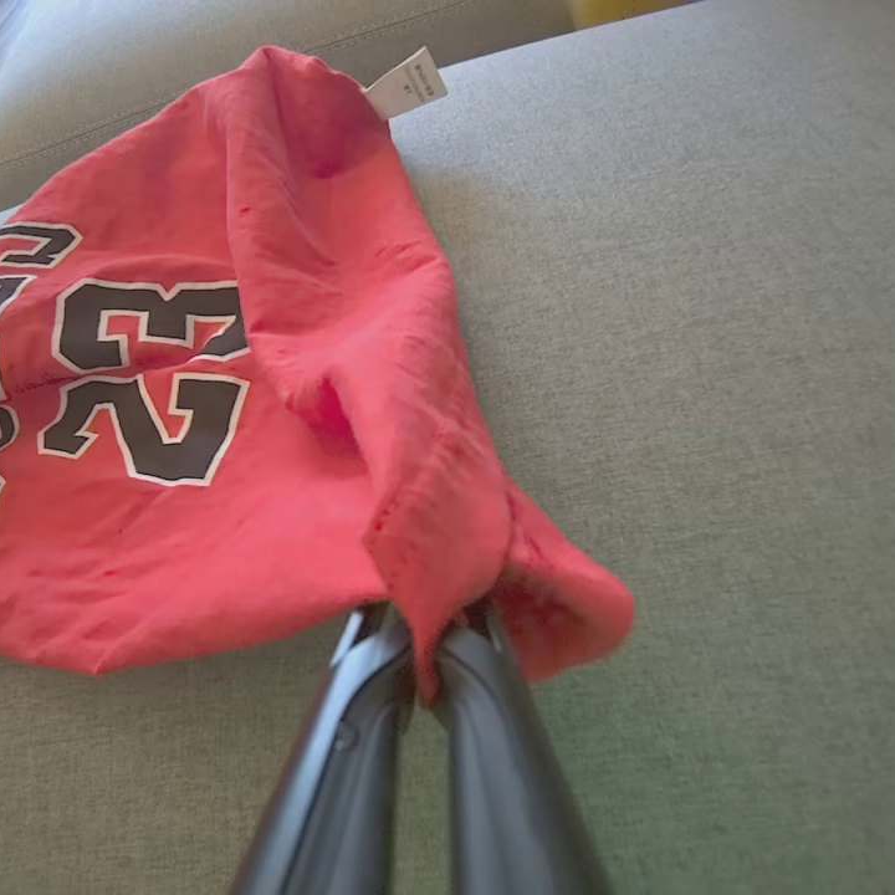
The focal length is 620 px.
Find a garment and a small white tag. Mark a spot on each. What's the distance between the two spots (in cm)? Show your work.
Garment: at (96, 468), depth ≈ 21.0 cm
Small white tag: at (410, 85), depth ≈ 26.7 cm
Difference in the image plane ≈ 19.6 cm
Depth difference = 26.7 - 21.0 = 5.7 cm
Straight-line distance = √(difference in the image plane² + depth difference²) = √(19.6² + 5.7²) = 20.4 cm
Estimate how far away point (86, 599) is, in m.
0.175
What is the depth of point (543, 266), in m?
0.222
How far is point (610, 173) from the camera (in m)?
0.244
